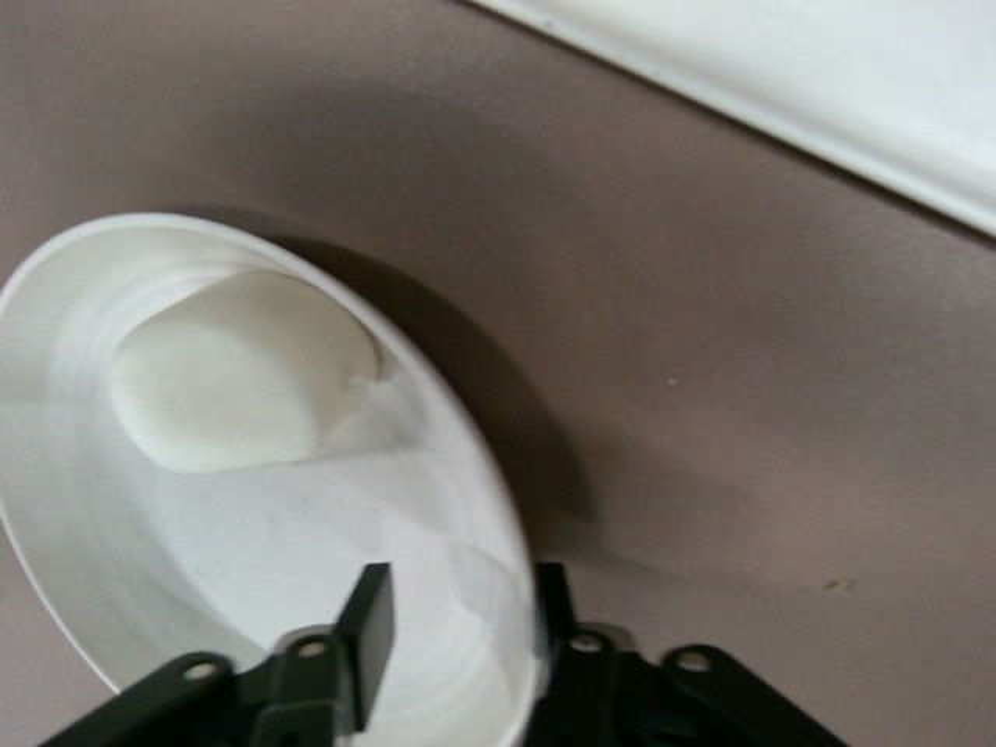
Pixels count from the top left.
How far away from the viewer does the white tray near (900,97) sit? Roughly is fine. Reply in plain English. Around 109 mm.
